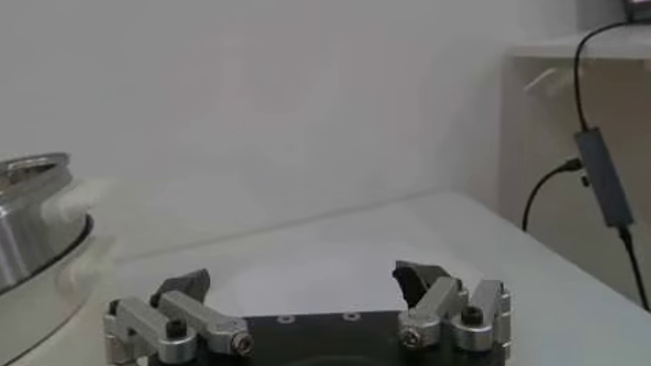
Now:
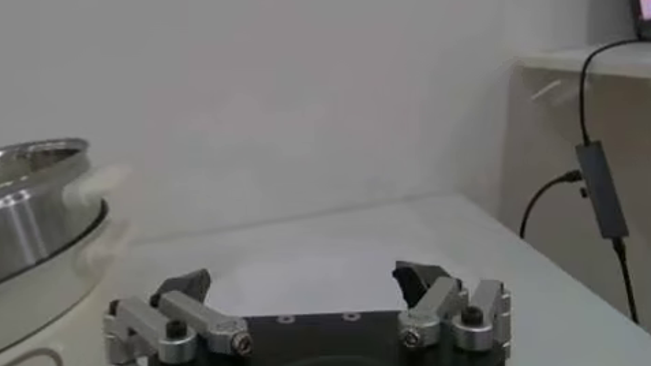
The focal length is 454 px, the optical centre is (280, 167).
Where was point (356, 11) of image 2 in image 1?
[342, 9]
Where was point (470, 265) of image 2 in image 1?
[473, 261]
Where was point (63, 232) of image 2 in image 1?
[44, 250]
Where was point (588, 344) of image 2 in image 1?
[602, 338]
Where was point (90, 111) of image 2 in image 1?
[75, 125]
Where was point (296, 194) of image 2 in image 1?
[291, 199]
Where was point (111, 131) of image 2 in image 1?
[97, 145]
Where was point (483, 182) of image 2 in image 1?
[482, 177]
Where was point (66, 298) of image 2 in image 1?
[50, 319]
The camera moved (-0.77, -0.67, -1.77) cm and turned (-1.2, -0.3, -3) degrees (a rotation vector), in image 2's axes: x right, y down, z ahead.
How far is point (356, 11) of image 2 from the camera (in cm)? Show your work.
In image 1: (342, 9)
Lens distortion: small
With the camera's turn undone = (342, 9) rotated by (1.2, 0.3, 3) degrees = (353, 2)
Disparity in y = 2 - 11 = -9 px, too small to triangulate
Depth ≈ 67.4 cm
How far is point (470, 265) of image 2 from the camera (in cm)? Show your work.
In image 1: (473, 261)
Lens distortion: small
With the camera's turn undone = (473, 261) rotated by (1.2, 0.3, 3) degrees = (470, 261)
Disparity in y = 261 - 265 = -4 px, too small to triangulate
Depth ≈ 55.2 cm
